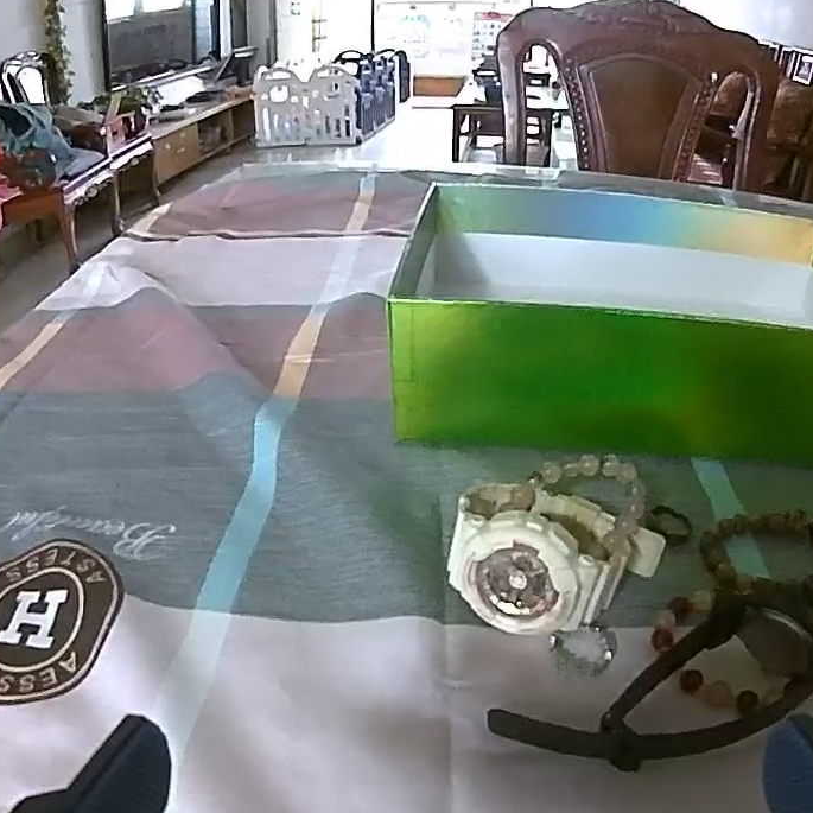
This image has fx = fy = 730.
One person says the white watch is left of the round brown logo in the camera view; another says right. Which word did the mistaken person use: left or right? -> left
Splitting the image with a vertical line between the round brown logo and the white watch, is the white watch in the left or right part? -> right
